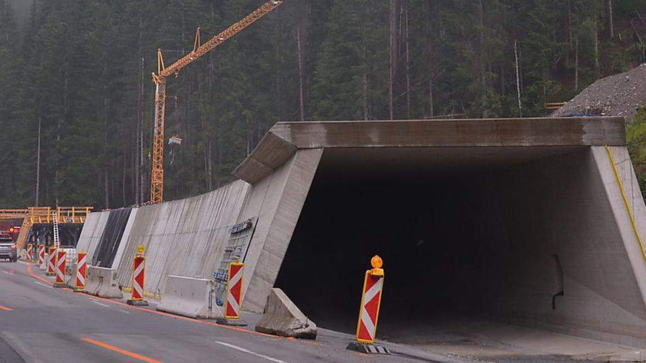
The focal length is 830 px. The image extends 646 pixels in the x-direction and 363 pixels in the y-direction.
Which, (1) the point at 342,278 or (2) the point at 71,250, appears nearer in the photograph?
(1) the point at 342,278

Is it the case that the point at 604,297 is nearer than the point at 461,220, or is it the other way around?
the point at 604,297

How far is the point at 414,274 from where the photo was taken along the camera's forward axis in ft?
113

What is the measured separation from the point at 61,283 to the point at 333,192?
11.1 metres

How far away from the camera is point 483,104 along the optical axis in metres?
70.5

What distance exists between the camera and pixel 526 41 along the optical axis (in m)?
71.6

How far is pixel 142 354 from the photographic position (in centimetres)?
1195

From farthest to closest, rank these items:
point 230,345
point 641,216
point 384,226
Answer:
point 384,226 → point 641,216 → point 230,345

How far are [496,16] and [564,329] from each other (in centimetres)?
5659

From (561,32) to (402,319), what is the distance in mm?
54645

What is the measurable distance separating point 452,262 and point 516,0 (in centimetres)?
4880

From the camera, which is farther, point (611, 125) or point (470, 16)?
point (470, 16)

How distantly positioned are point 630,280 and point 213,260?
42.5 feet

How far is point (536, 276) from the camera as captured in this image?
73.4 feet

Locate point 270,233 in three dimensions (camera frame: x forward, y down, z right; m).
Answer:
(19.49, 1.22, -1.22)

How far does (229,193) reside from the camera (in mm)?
27800

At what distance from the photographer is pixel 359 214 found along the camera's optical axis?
37.7 metres

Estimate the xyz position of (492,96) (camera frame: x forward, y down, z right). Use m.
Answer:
(69.66, -7.10, 14.09)

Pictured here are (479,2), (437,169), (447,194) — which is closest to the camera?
(437,169)

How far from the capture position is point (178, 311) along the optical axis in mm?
19975

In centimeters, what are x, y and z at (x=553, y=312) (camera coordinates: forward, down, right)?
(2117, 330, 579)

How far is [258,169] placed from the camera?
23.6 meters

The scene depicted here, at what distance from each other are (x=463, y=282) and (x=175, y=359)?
1854 cm
